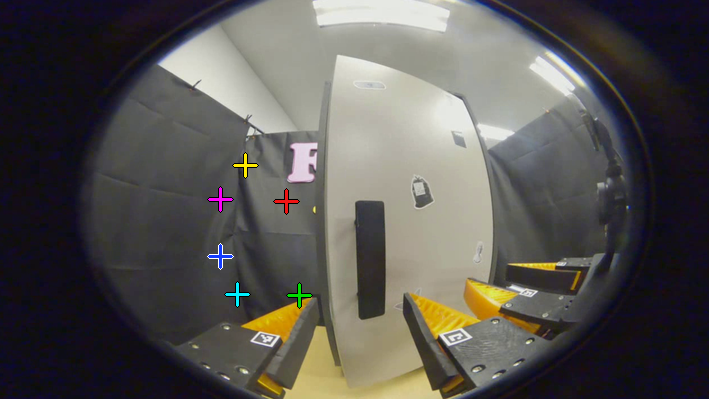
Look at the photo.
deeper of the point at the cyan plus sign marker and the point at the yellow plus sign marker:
The point at the yellow plus sign marker.
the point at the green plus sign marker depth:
82.8 centimeters.
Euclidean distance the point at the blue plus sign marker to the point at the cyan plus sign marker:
26.8 centimeters.
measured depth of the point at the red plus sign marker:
101.3 centimeters.
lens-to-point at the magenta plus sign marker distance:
84.8 centimeters.
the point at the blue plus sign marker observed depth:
75.5 centimeters.
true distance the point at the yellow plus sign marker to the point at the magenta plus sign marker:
31.6 centimeters.
